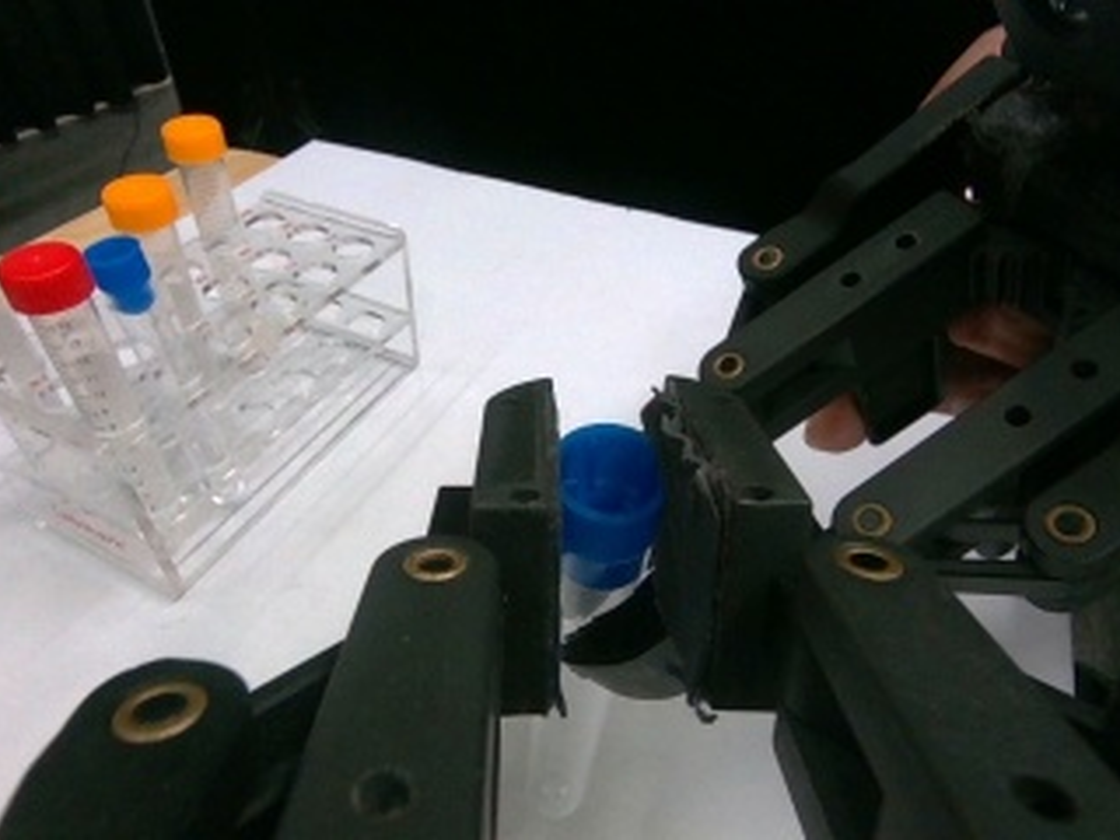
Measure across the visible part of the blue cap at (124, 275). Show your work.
Physical size ≈ 2.3 cm
Edge pixels: (106, 238), (142, 310)
Size in pixels = √((142 - 106)² + (310 - 238)²) = 80 px
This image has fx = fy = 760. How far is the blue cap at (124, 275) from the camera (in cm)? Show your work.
Distance from the camera = focal length · physical size / size in pixels = 760 · 2.3 / 80 = 21.8 cm
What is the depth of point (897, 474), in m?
0.102
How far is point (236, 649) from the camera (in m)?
0.256
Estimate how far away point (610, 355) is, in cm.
37.7
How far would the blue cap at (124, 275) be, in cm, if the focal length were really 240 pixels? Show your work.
Distance from the camera = focal length · physical size / size in pixels = 240 · 2.3 / 80 = 6.9 cm
